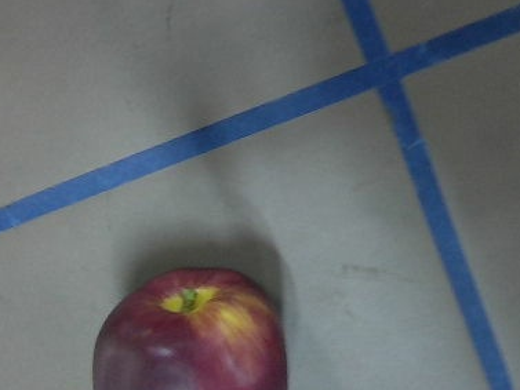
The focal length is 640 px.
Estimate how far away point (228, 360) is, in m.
0.225
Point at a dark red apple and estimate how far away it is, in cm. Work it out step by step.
Position in the image: (189, 356)
Edges: (94, 385), (286, 385)
Apparent span = 286 - 94 = 192 px
True span ~ 7.2 cm
Distance = focal length * true span / apparent span = 640 * 7.2 / 192 = 24.0 cm
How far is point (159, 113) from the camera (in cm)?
25.3
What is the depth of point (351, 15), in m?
0.239
